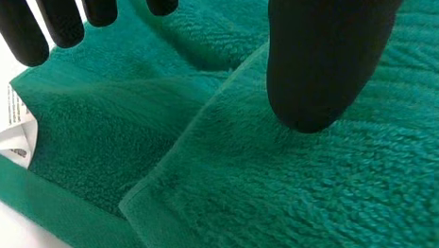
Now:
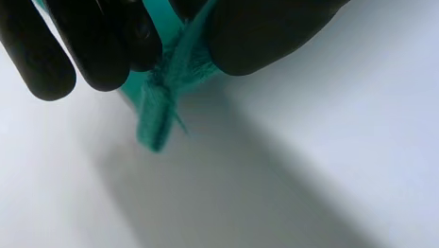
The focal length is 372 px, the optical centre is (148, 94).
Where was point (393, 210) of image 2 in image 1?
out of view
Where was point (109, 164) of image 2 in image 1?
out of view
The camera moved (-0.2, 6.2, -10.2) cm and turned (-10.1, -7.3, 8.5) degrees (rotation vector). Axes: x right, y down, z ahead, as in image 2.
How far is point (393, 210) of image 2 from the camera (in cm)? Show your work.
Match in image 1: out of view, so can't triangulate
Depth by eye ≈ 19.3 cm
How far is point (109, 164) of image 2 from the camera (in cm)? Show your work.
Match in image 1: out of view, so can't triangulate
Depth by eye ≈ 27.8 cm
